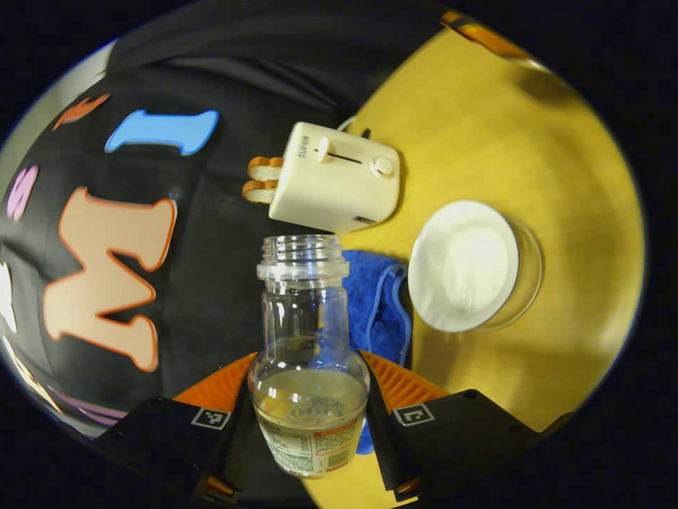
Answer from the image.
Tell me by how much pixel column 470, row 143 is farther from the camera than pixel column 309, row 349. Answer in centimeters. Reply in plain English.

Pixel column 470, row 143 sits 8.7 centimetres further back.

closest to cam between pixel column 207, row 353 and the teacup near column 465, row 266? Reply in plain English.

The teacup near column 465, row 266, by the look of it.

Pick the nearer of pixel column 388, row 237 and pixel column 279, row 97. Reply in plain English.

Pixel column 388, row 237 is closer to the camera.

